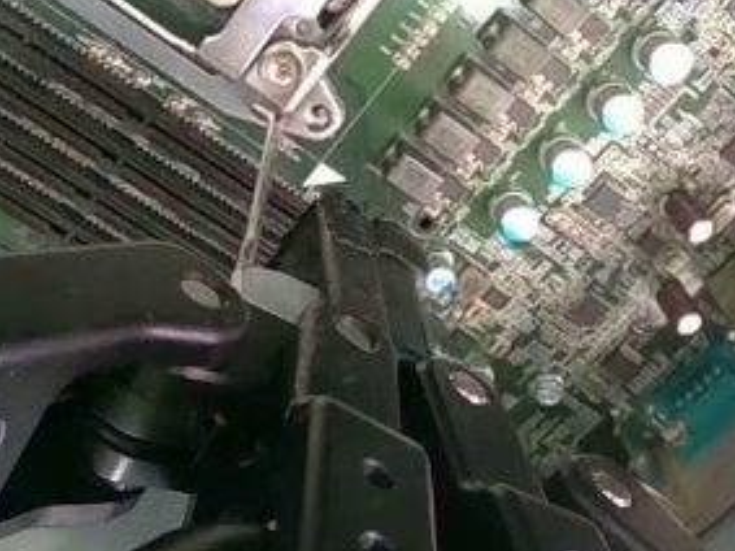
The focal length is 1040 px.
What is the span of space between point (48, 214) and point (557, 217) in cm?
10.5

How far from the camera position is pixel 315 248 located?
14.5 cm

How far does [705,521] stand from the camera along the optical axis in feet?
0.741

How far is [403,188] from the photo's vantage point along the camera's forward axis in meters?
0.206

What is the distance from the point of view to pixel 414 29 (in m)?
0.198

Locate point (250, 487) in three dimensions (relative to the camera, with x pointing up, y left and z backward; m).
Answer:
(-0.021, 0.012, -0.101)

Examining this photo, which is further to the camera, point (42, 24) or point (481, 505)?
point (42, 24)

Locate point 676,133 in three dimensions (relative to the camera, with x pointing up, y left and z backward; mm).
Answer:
(28, -61, -212)

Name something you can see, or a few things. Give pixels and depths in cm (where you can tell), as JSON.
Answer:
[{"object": "thin wire locking lever", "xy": [261, 178]}, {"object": "cpu cover", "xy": [276, 22], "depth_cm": 18.8}]

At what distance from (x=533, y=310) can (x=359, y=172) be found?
5.1 centimetres

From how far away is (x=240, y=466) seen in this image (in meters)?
0.107

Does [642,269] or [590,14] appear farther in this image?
[642,269]

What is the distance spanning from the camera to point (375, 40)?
0.198m

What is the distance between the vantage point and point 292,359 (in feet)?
0.370

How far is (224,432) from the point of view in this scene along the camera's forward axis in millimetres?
110

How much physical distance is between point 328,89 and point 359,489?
12.6 cm

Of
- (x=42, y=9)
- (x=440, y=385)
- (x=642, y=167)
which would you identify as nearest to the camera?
(x=440, y=385)

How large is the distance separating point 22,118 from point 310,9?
6.1 centimetres
